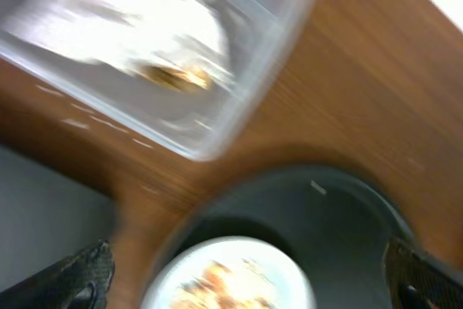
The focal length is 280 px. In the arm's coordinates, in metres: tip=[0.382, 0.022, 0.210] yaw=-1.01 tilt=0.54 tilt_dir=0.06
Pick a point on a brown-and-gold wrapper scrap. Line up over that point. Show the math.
Brown-and-gold wrapper scrap: at (177, 78)
Spot straight below the gripper: (194, 187)
Error right in the picture ≈ -0.021 m
Error up in the picture ≈ 0.110 m
Picture right, in the arm's axes = (cos(yaw), sin(yaw)) = (cos(-1.01), sin(-1.01)) = (0.532, -0.847)
Picture up, in the arm's axes = (-sin(yaw), cos(yaw)) = (0.847, 0.532)
Move = error right · picture right + error up · picture up = -0.021 · (0.532, -0.847) + 0.110 · (0.847, 0.532) = (0.082, 0.076) m
New position = tip + move = (0.382, 0.022) + (0.082, 0.076) = (0.464, 0.098) m
Distance to move = √(0.082² + 0.076²) = 0.112 m
Already lined up (within 0.02 m)? 0.112 ≥ 0.02, so no
